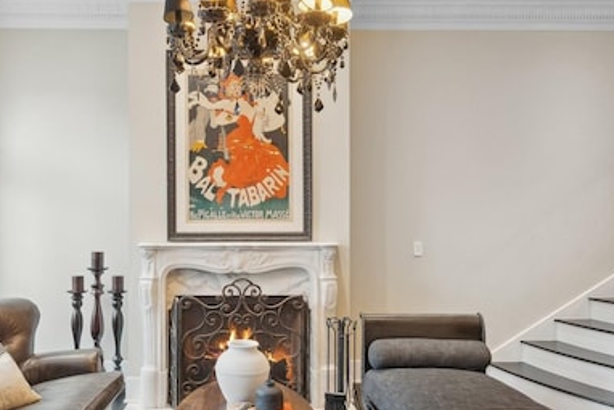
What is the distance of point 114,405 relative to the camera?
3.15 meters

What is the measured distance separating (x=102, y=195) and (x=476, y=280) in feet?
11.0

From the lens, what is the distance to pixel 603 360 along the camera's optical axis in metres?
3.67

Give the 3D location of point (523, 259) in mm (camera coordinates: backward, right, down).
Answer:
(-4500, 1858, 492)

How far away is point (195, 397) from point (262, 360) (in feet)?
1.52

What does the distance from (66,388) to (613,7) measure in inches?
205

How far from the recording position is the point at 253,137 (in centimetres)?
386

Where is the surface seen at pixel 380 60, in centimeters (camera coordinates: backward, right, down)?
(-440, 61, -124)

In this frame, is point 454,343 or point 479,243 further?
point 479,243

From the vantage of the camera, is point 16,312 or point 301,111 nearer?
point 16,312

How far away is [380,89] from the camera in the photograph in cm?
439

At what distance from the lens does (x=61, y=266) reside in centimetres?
399

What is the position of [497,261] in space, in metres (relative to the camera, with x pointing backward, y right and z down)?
(-4.46, 1.63, 0.50)

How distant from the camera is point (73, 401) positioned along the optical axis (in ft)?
7.80

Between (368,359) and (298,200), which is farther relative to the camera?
(298,200)

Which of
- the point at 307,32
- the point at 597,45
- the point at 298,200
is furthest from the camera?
the point at 597,45

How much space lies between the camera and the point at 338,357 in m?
3.63

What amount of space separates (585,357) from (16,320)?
157 inches

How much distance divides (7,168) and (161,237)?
1.58 m

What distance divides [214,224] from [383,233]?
1.48 meters

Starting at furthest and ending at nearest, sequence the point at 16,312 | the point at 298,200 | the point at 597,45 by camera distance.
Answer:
the point at 597,45
the point at 298,200
the point at 16,312

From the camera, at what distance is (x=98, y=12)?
13.4 ft

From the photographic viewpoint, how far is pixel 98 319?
361cm
